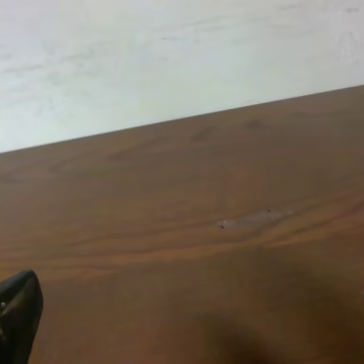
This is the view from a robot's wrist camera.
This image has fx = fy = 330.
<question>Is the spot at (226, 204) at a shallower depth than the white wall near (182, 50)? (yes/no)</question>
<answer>Yes.</answer>
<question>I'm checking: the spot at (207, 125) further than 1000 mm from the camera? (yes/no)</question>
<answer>No.</answer>
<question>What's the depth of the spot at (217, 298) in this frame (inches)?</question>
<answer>10.8 in.</answer>
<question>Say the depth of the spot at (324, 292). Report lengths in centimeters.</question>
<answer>25.8 cm.</answer>
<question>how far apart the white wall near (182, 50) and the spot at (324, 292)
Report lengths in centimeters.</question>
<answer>43.8 cm.</answer>
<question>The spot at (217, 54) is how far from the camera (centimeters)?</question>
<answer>55.1 cm.</answer>
